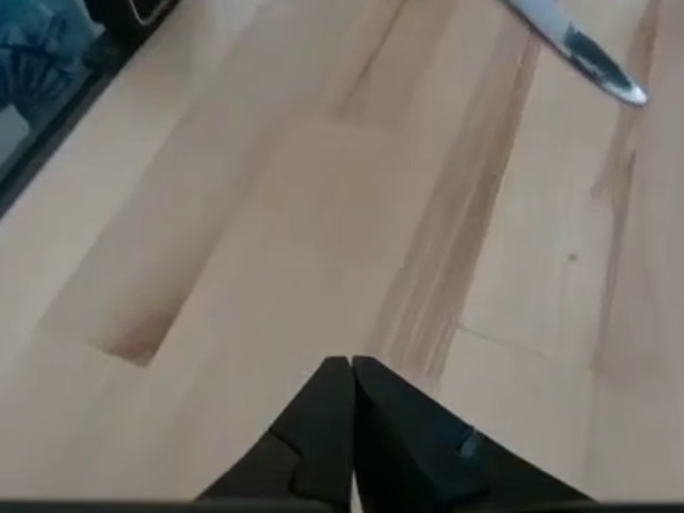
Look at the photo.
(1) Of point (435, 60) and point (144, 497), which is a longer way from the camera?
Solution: point (435, 60)
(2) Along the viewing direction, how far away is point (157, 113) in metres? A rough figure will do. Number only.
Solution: 0.26
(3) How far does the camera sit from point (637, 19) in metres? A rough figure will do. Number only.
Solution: 0.29
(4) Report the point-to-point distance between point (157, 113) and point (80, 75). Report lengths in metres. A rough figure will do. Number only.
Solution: 0.05
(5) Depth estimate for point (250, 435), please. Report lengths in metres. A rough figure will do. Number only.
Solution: 0.18
